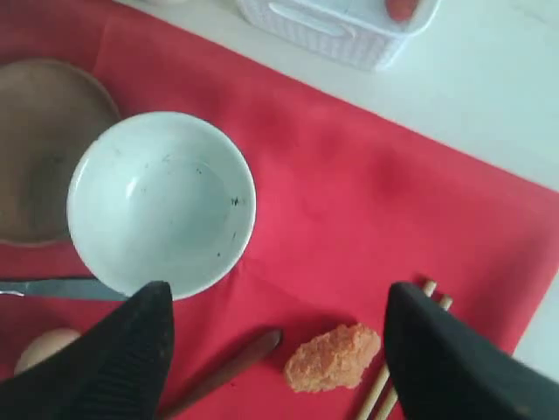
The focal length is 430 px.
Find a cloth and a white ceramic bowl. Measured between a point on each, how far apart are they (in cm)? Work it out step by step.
Cloth: at (369, 206), depth ≈ 32.2 cm
White ceramic bowl: at (162, 196), depth ≈ 33.6 cm
Offset across the image ≈ 15.9 cm
Depth offset = 33.6 - 32.2 = 1.4 cm
Distance = sqrt(offset across the image^2 + depth offset^2) = sqrt(15.9^2 + 1.4^2) = 16.0 cm
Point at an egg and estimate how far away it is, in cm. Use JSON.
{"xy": [49, 343], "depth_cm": 31.1}
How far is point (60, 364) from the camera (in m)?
0.076
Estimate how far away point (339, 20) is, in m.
0.259
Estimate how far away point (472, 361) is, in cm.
7.9
